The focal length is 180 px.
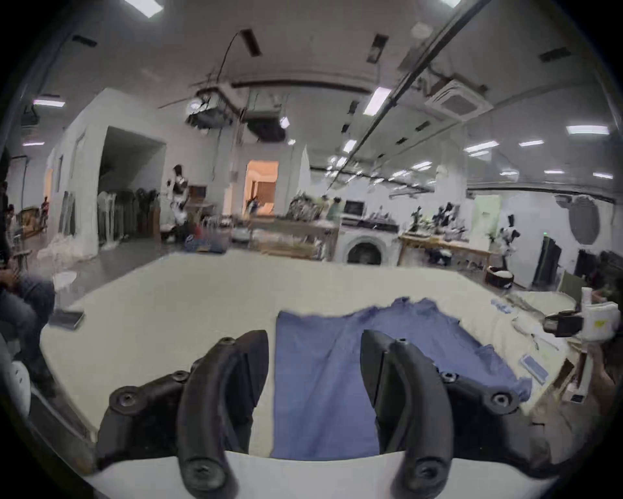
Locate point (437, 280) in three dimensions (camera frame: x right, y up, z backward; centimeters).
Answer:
(81.3, -20.0, -100.6)

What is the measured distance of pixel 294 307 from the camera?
0.602m

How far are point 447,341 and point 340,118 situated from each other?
925.3 cm

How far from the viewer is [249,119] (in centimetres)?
433.5

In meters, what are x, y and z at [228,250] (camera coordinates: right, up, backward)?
(-0.536, -0.005, -1.111)

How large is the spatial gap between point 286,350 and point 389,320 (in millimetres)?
357

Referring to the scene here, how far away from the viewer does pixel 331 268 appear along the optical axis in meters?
1.068

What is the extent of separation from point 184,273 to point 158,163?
495.5cm

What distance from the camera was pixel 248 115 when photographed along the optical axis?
14.213 feet

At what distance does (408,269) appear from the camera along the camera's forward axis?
1197 millimetres

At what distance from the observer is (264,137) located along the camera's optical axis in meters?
5.530

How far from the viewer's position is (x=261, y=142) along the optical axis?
586.2cm

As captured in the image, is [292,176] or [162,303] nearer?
[162,303]

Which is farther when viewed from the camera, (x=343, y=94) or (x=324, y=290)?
(x=343, y=94)

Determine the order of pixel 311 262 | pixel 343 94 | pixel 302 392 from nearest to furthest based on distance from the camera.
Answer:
pixel 302 392 → pixel 311 262 → pixel 343 94

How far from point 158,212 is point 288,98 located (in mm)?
6301

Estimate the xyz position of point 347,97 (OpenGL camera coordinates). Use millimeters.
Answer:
(1346, 5748, -5381)

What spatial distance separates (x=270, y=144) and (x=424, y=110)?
6.021 metres

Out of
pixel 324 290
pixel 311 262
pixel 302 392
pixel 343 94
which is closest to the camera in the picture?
pixel 302 392

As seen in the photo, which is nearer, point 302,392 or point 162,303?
point 302,392

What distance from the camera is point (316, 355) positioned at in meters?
0.399

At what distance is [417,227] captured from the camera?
6343 millimetres

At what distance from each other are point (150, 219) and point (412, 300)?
516.8cm
